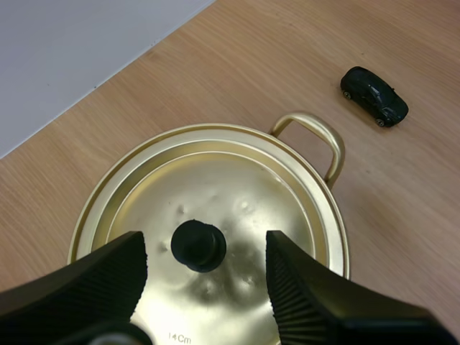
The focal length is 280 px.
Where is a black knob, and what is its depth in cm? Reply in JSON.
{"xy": [199, 245], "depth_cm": 14.9}
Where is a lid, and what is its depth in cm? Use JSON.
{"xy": [244, 202], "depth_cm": 18.0}
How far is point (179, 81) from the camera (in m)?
0.308
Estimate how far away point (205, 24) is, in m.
0.334
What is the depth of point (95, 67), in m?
0.321
